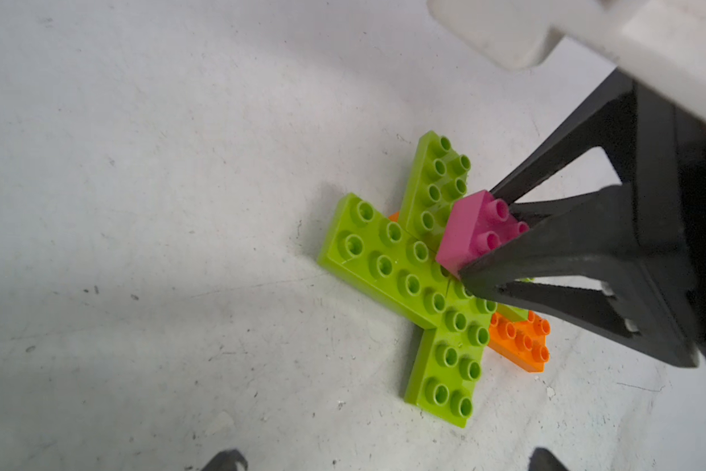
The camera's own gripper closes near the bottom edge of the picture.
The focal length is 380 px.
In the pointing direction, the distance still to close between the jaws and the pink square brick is 0.085 m.
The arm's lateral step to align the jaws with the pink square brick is 0.049 m to the right.
